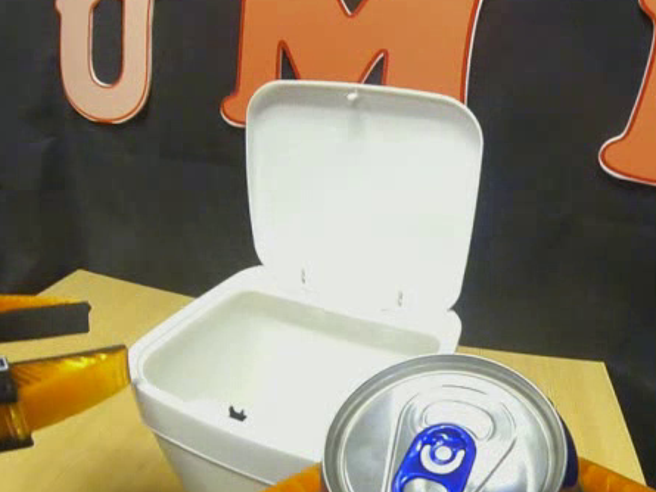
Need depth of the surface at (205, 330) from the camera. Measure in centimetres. 36.7 centimetres
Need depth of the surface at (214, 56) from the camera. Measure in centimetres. 60.0 centimetres
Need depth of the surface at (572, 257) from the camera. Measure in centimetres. 56.2 centimetres
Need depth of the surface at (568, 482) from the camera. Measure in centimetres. 9.2 centimetres
